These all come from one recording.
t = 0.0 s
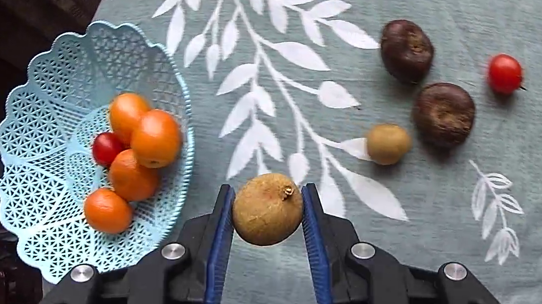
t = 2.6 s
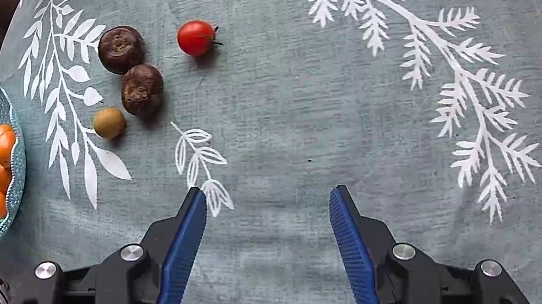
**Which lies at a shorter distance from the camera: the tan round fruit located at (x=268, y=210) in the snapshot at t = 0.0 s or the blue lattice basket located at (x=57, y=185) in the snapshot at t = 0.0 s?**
The tan round fruit is nearer.

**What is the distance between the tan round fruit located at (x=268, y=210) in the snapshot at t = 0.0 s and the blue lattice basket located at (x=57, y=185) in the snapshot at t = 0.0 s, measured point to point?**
Estimated: 9.8 inches.

